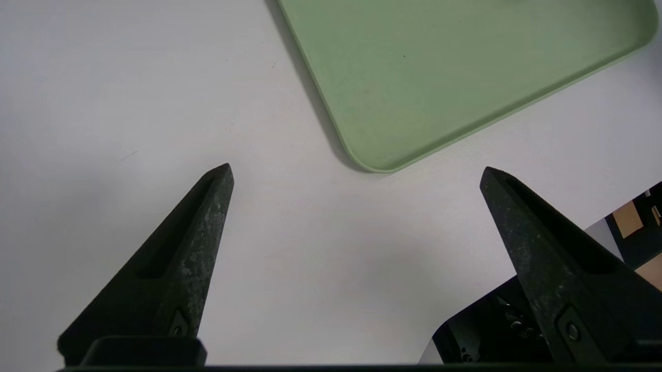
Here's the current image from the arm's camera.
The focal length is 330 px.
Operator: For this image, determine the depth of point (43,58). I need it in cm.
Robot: 22.9 cm
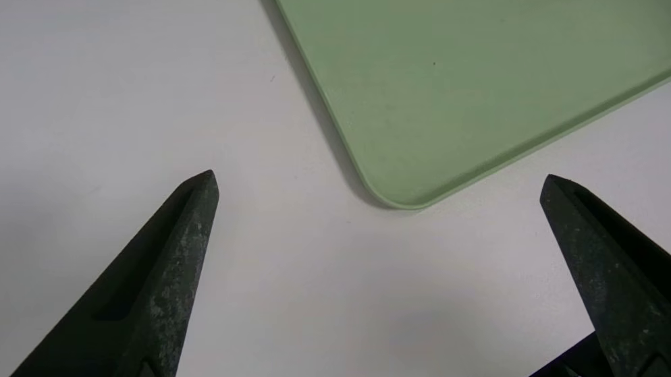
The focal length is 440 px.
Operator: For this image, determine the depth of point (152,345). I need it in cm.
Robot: 8.0 cm
